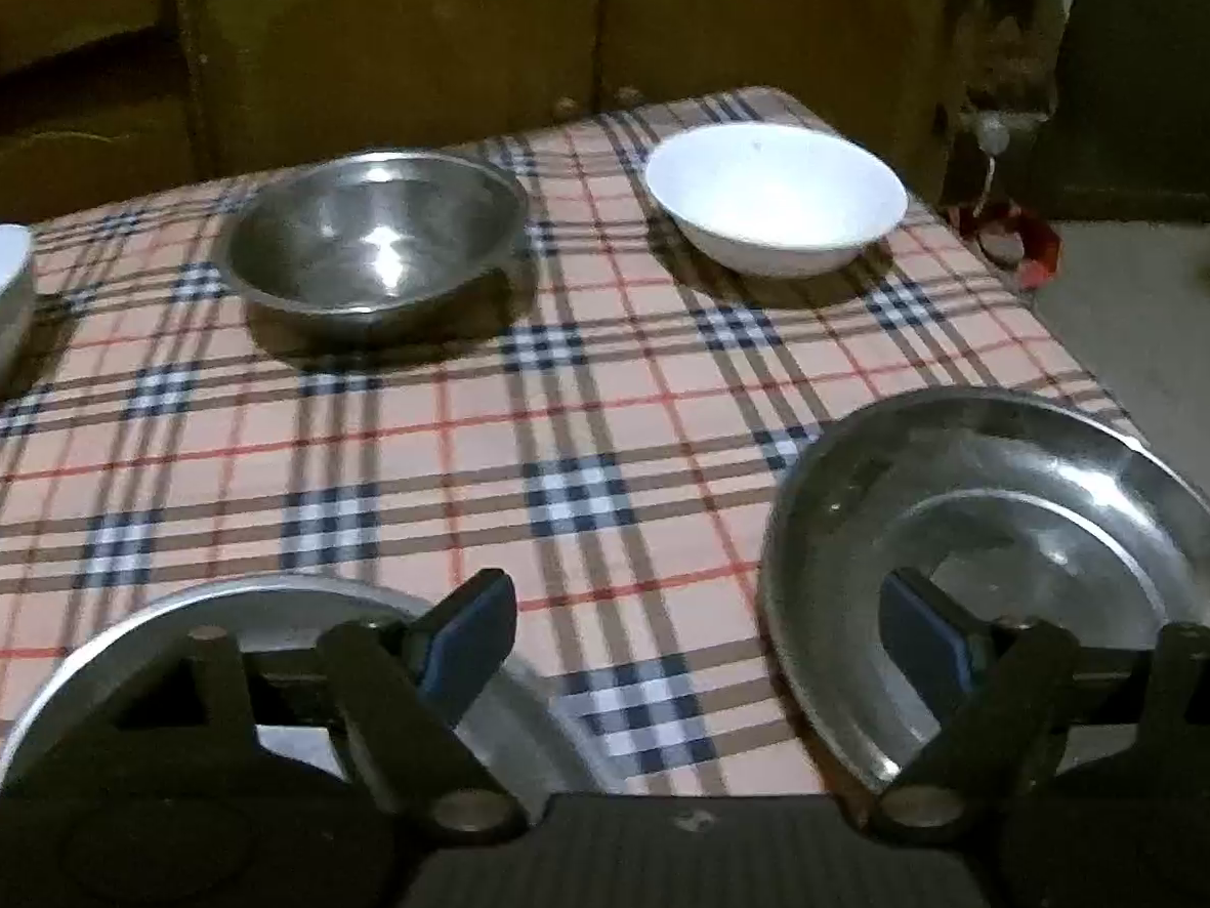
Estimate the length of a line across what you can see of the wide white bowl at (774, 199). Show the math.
True size ≈ 14.3 cm
Edges: (648, 190), (904, 211)
Apparent size = √((904 - 648)² + (211 - 190)²) = 257 px
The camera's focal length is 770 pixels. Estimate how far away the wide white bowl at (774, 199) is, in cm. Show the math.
Distance = focal length · true size / apparent size = 770 · 14.3 / 257 = 42.8 cm
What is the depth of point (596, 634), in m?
0.249
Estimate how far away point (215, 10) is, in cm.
49.6
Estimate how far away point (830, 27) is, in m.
0.665
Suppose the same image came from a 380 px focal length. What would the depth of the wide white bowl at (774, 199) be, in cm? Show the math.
Distance = focal length · true size / apparent size = 380 · 14.3 / 257 = 21.1 cm
